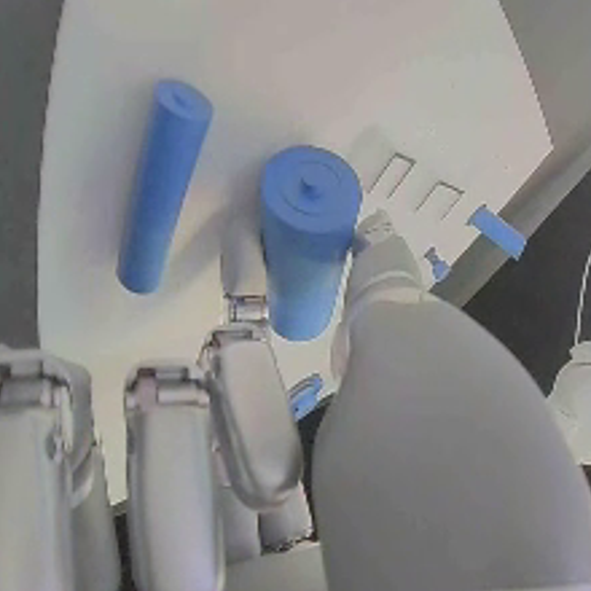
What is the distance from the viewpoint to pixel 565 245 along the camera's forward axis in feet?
1.95

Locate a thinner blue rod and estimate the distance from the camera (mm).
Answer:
(167,186), 81 mm

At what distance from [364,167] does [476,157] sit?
0.339 ft

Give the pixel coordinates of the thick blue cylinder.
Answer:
(310, 237)

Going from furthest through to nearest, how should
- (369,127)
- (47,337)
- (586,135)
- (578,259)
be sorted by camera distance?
1. (578,259)
2. (586,135)
3. (369,127)
4. (47,337)

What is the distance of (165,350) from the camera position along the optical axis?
0.527ft

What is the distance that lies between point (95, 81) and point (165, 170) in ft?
0.07

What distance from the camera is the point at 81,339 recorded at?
122 millimetres

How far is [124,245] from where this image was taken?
94 mm

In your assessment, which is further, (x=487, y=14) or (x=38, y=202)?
(x=487, y=14)

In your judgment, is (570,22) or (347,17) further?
(570,22)

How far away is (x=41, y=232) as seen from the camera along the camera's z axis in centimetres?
8.4

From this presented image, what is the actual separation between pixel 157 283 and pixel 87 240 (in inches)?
0.92

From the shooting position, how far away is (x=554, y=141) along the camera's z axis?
0.28 meters

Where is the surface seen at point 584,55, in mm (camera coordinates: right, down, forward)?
(201, -143, 188)

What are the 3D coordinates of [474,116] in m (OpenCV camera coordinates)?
(0.091, -0.076, 0.167)

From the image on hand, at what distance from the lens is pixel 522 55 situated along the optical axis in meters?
0.15

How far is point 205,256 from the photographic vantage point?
13.3cm

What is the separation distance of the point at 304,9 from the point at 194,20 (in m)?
0.03
